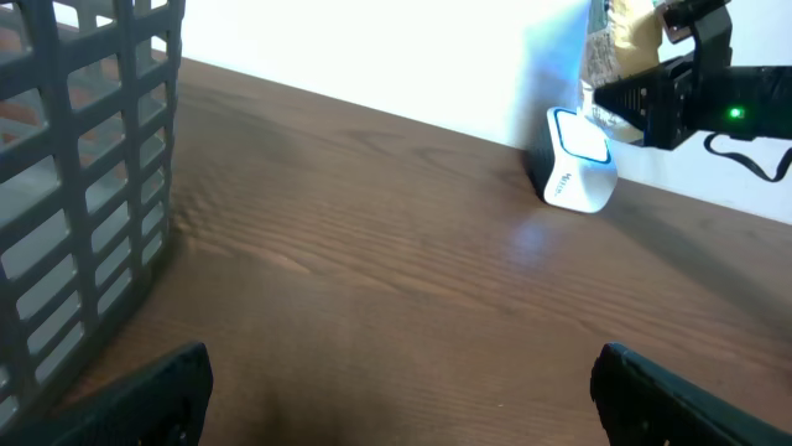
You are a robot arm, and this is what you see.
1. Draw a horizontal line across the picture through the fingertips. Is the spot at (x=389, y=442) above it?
No.
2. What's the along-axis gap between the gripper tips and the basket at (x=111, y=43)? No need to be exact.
3 in.
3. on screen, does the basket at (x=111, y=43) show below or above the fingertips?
Above.
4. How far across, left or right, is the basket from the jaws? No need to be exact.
Left: 4 in.
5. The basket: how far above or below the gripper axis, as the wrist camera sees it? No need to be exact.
Up: 3 in.
